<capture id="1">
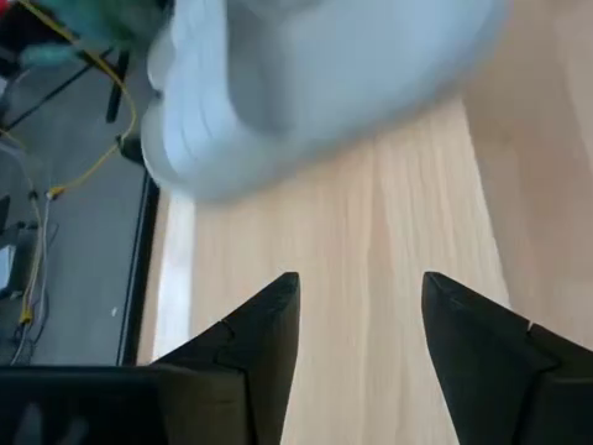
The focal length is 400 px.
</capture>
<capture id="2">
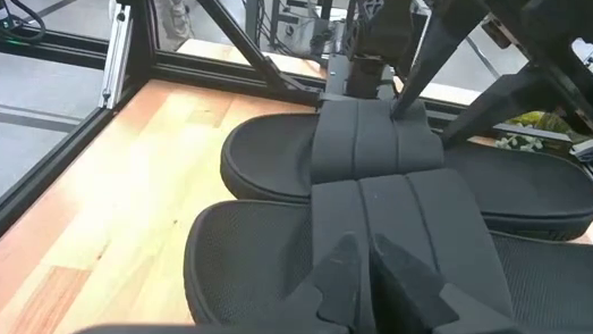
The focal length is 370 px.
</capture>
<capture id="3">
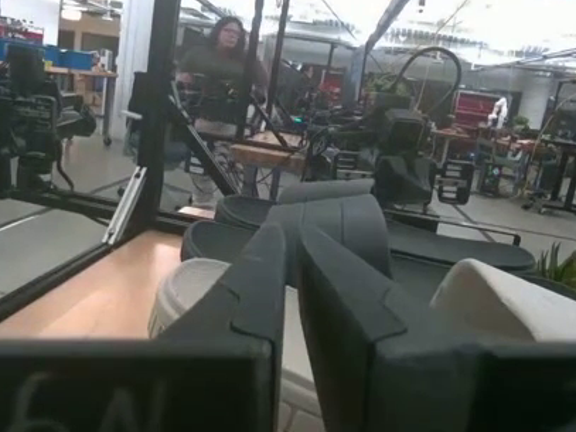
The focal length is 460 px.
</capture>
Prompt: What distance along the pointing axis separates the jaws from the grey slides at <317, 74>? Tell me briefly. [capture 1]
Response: Looks like 145 millimeters.

